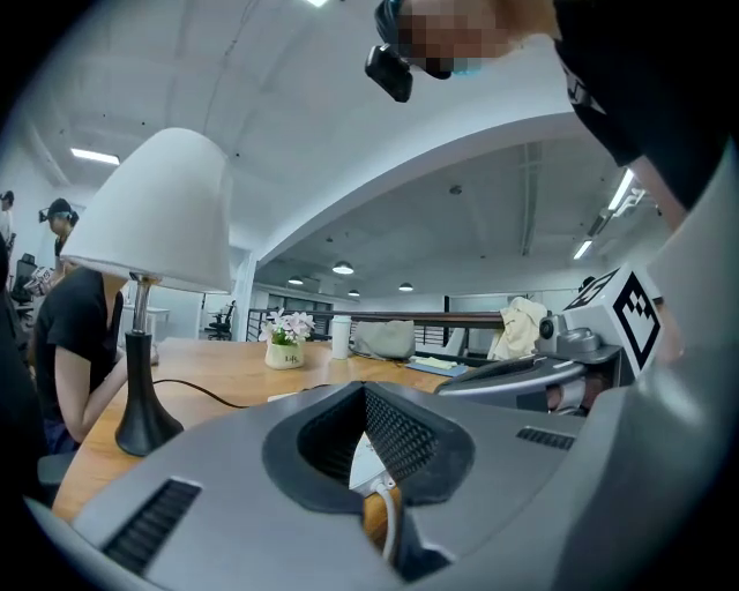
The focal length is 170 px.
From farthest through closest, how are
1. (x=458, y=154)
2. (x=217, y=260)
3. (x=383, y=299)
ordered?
(x=383, y=299), (x=458, y=154), (x=217, y=260)

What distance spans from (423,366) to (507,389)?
0.60 meters

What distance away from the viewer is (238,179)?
2856 mm

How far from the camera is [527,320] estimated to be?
53.4 cm

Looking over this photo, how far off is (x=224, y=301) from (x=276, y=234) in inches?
104.74

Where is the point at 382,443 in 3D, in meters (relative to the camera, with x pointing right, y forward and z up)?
(0.009, 0.079, -0.082)

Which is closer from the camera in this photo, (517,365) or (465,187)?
(517,365)

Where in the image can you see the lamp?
[156, 230]

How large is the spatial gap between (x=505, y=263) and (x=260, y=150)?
6501mm

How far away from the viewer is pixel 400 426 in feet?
0.23

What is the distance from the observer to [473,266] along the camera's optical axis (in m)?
4.88

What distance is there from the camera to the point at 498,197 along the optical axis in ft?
7.45

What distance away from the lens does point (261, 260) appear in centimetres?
365.8

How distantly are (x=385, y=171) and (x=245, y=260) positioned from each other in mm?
4016

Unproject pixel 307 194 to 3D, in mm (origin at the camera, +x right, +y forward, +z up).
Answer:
(-904, 2419, 1586)

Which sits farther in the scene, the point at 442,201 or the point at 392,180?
the point at 442,201

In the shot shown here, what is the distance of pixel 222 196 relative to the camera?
151 mm

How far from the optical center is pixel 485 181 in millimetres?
2030
